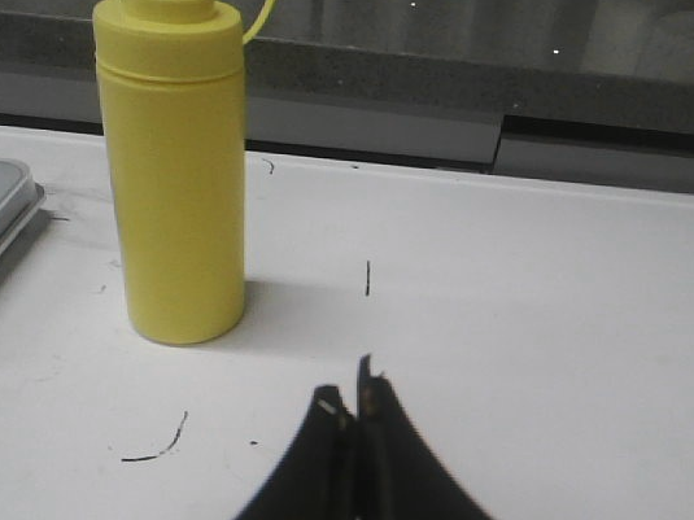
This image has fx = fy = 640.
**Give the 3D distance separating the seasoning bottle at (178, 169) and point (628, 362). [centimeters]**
26.2 centimeters

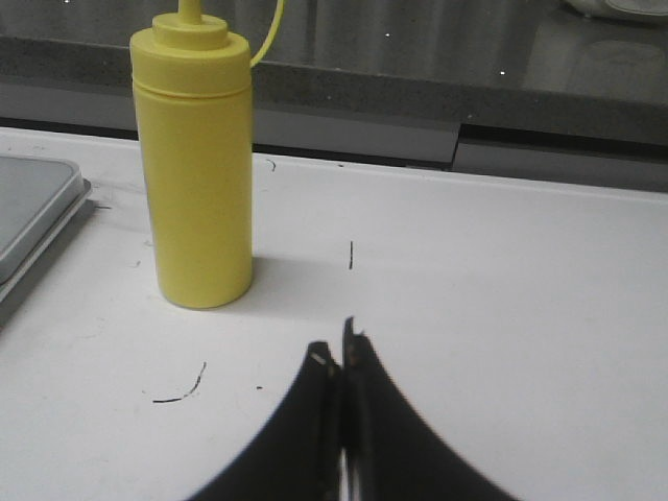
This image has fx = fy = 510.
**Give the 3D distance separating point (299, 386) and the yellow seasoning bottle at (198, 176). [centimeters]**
20.9 centimeters

